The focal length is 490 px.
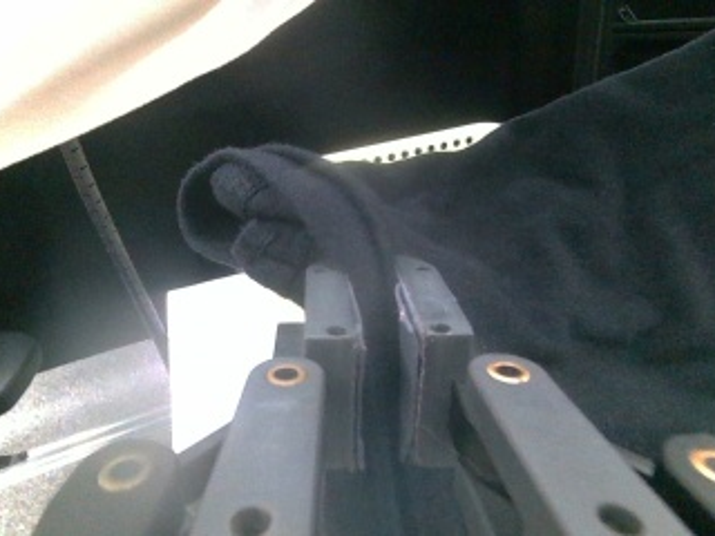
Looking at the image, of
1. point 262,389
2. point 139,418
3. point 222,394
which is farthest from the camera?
point 139,418

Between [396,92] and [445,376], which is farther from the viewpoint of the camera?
[396,92]

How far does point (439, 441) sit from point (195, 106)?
1.199 m

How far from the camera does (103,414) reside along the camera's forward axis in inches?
51.51

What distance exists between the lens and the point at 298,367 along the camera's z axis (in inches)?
2.87

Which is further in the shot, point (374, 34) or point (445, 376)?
point (374, 34)

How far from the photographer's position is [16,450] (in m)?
1.216

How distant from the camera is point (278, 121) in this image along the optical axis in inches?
48.68

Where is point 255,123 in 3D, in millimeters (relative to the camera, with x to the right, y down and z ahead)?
(-259, -365, 1214)

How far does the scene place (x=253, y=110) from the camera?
3.934 ft

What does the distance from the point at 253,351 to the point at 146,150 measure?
3.126 feet

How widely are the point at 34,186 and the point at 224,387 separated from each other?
40.55 inches

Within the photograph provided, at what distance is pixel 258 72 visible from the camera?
3.833 ft

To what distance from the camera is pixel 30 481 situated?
44.25 inches

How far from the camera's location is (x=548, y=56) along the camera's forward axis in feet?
4.697

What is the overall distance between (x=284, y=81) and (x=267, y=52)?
8.0 cm

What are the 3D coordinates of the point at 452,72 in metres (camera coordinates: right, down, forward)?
(0.268, -0.557, 1.401)
